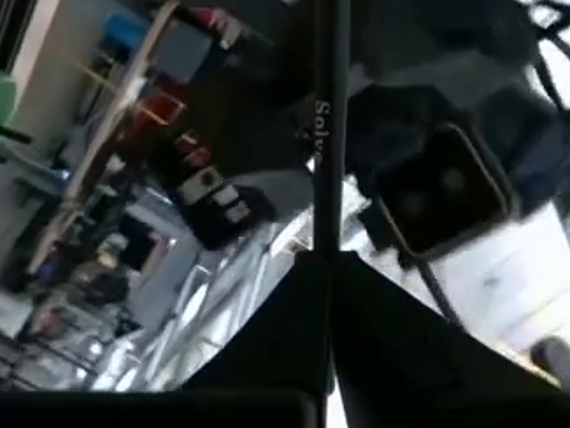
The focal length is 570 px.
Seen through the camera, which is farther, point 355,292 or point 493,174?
point 493,174

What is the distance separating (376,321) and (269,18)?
0.455 m

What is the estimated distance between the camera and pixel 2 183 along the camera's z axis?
11.117 ft

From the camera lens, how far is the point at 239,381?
0.200 ft

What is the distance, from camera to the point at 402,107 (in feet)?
0.716

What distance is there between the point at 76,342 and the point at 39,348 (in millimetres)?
202

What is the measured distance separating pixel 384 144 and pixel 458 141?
2.9 centimetres

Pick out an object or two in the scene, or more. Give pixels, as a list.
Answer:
- thin dark brush (323,69)

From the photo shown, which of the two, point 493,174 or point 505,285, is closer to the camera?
point 493,174

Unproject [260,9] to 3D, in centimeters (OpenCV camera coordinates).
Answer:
(-2.1, -17.7, 48.3)

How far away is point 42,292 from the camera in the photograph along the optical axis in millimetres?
3196

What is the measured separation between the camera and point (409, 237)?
0.235 m

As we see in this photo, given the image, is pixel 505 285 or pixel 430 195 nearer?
pixel 430 195

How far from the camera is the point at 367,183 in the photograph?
24.1cm

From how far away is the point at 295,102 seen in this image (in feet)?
0.705

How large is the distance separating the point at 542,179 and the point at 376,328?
22.3cm

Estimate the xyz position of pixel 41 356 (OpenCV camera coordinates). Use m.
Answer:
(-1.397, 0.817, 3.276)

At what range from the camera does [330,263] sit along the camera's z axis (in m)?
0.099
